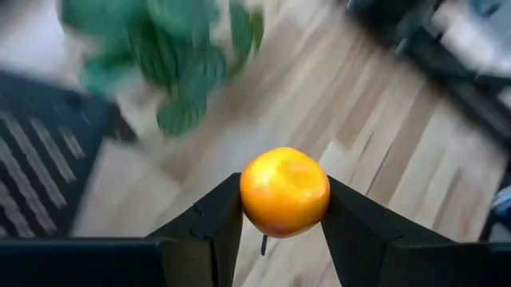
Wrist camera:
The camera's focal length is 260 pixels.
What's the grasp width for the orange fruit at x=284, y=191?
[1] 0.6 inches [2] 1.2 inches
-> 2
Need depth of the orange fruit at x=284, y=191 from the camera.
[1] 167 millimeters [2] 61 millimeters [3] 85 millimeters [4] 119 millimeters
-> 3
